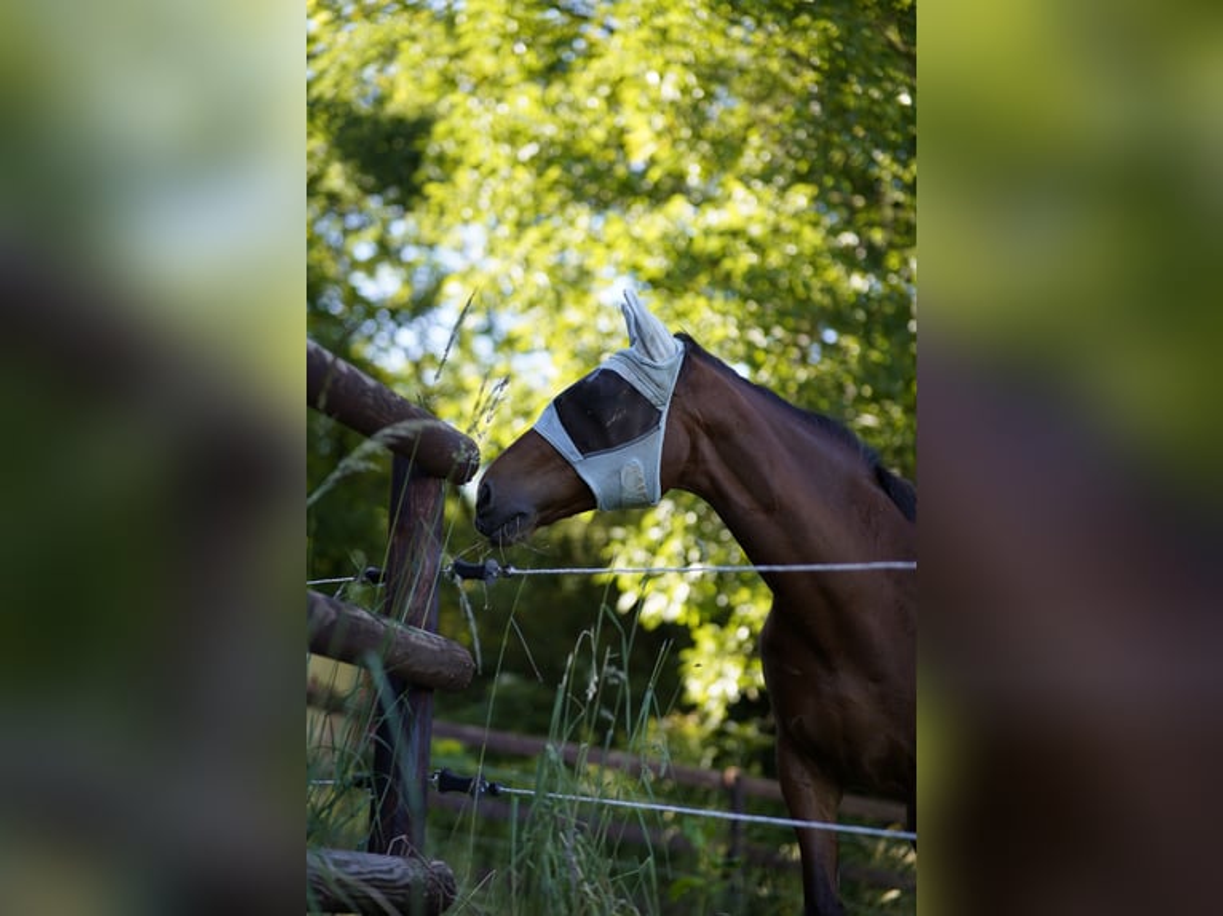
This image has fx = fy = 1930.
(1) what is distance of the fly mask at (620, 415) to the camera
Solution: 4.528 m.
